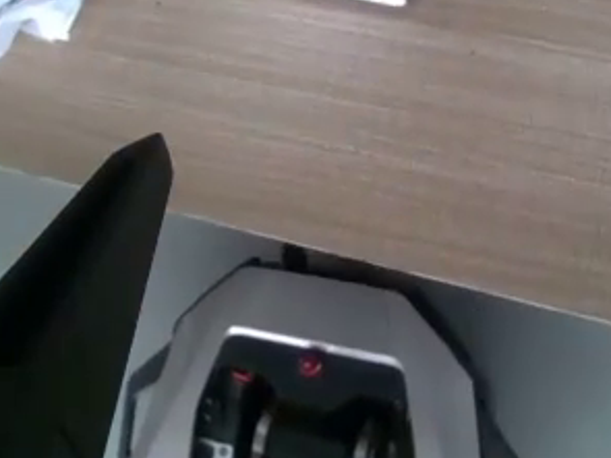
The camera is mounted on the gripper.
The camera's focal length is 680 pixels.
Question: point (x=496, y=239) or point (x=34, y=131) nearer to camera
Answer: point (x=496, y=239)

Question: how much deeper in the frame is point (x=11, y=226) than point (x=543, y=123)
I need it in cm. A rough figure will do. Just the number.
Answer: 106

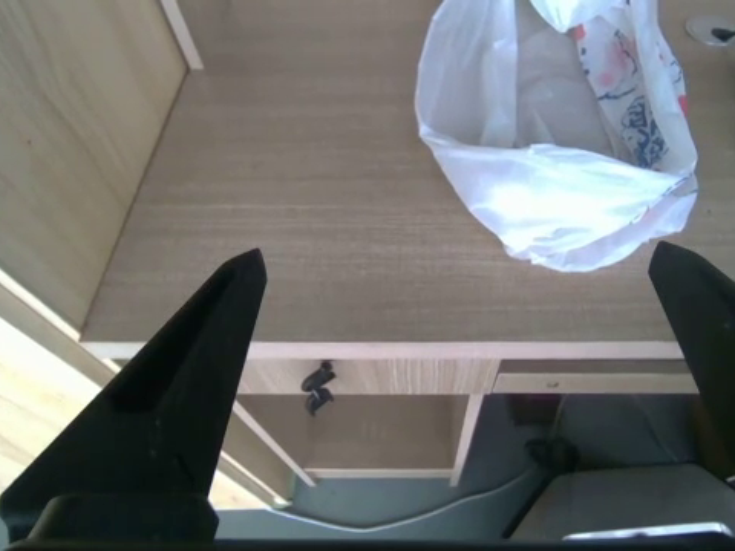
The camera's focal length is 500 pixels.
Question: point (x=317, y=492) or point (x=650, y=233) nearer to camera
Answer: point (x=650, y=233)

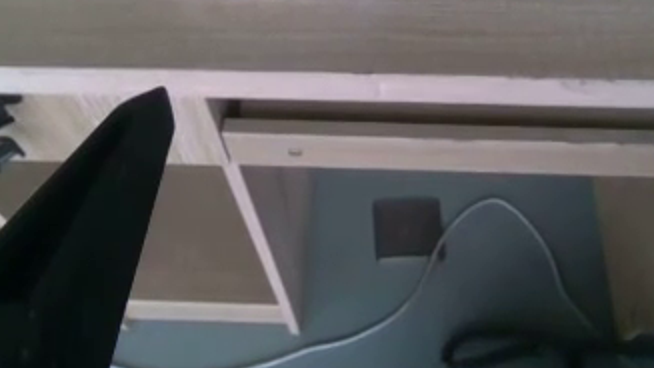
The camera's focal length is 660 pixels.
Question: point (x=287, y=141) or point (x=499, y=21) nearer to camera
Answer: point (x=499, y=21)

